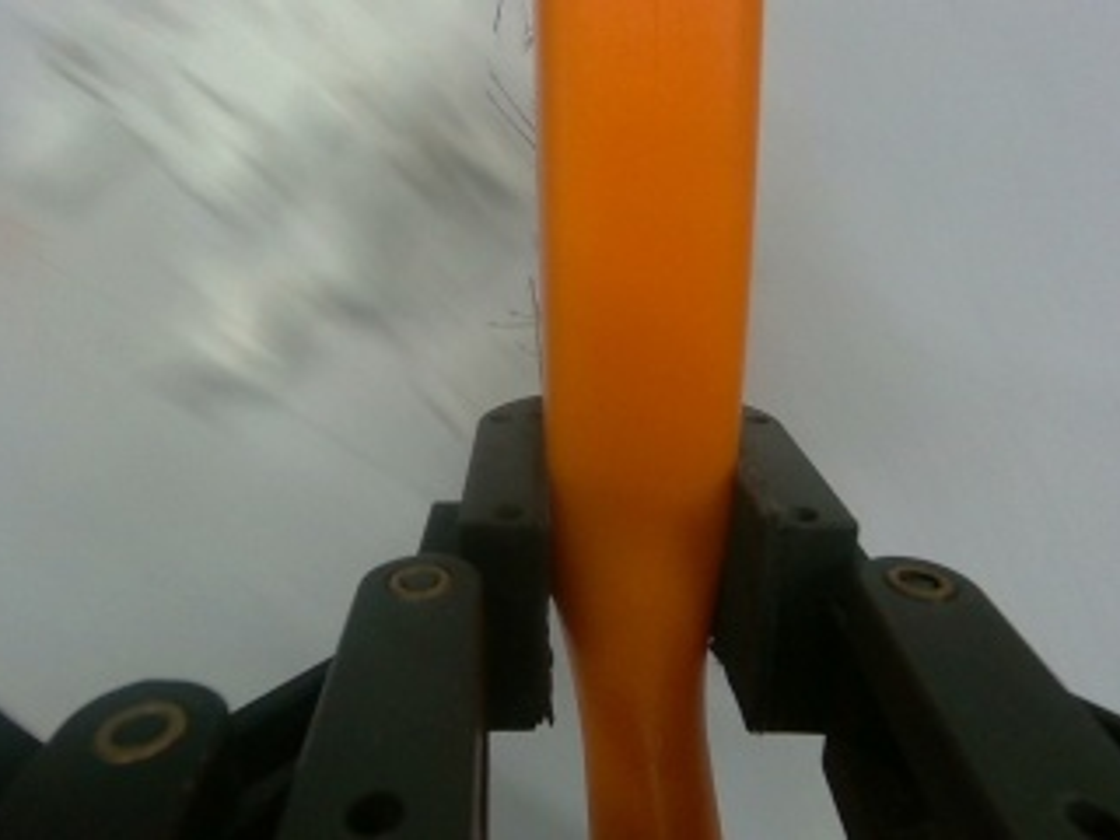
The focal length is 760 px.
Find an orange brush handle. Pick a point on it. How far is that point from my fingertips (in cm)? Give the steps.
Where the fingertips would meet: pixel (615, 463), depth ≈ 11.2 cm
Orange brush handle: pixel (645, 61), depth ≈ 7.3 cm
Forward = object depth - fingertip depth = 7.3 - 11.2 = -3.9 cm
Right of the fingertips ≈ 0.0 cm
Down from the fingertips ≈ -4.1 cm
Total distance = √(forward² + right² + down²) = √((-3.9)² + 0.0² + (-4.1)²) = 5.7 cm
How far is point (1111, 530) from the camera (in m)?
0.168
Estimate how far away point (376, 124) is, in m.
0.206
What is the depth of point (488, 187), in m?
0.199
